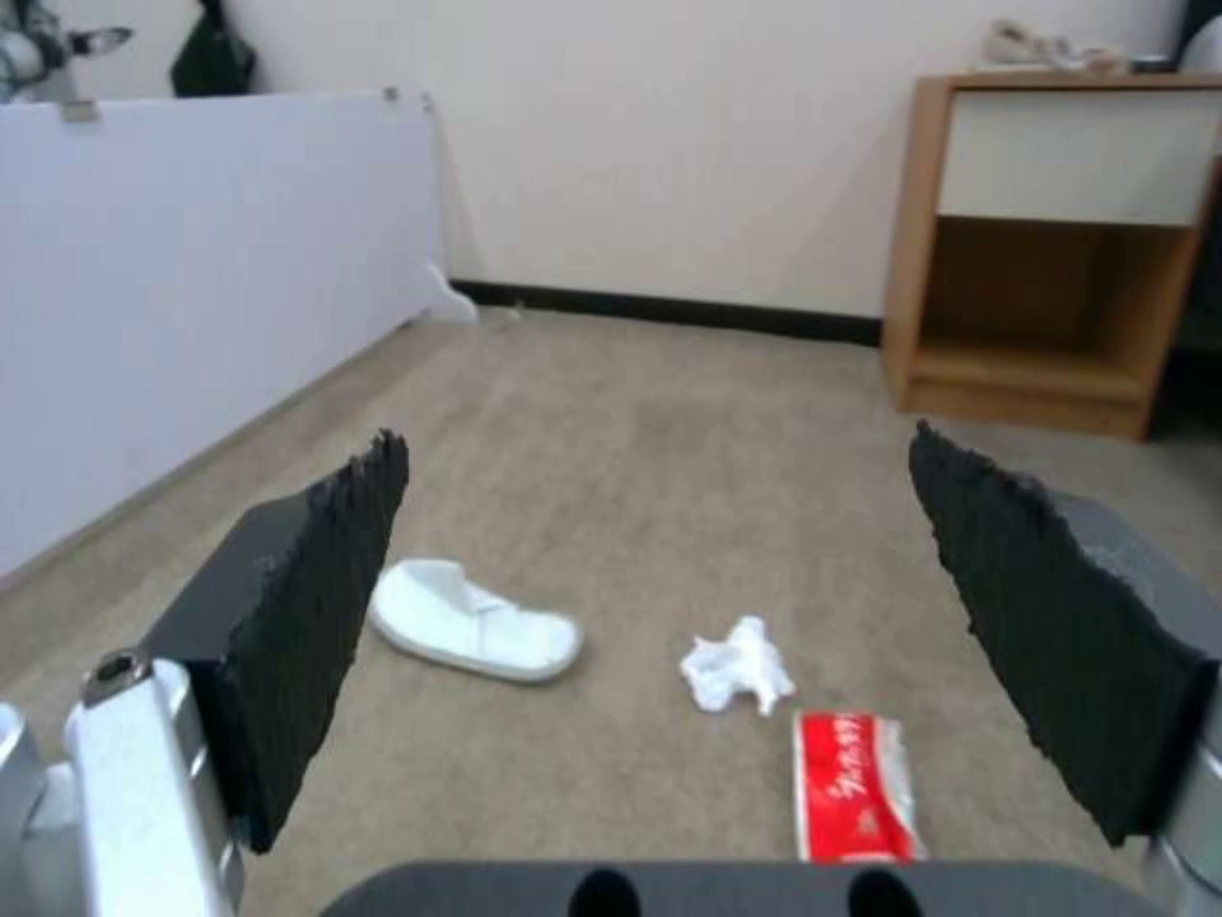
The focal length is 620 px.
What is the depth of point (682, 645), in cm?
68.4
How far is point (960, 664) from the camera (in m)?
0.662
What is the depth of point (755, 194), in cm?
138.7
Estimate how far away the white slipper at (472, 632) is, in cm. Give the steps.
Physical size ~ 8.4 cm
Endpoints: (460, 667), (488, 591)
Size in pixels = sqrt((488 - 460)**2 + (667 - 591)**2) = 81 px
Depth = focal length * physical size / size in pixels = 620 * 8.4 / 81 = 64.3 cm
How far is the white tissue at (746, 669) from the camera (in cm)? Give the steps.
Physical size ~ 9.9 cm
Endpoints: (692, 695), (780, 654)
Size in pixels = sqrt((780 - 692)**2 + (695 - 654)**2) = 97 px
Depth = focal length * physical size / size in pixels = 620 * 9.9 / 97 = 63.3 cm
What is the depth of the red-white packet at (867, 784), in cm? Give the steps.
Physical size ~ 9.2 cm
Endpoints: (793, 787), (910, 783)
Size in pixels = sqrt((910 - 793)**2 + (787 - 783)**2) = 117 px
Depth = focal length * physical size / size in pixels = 620 * 9.2 / 117 = 48.8 cm
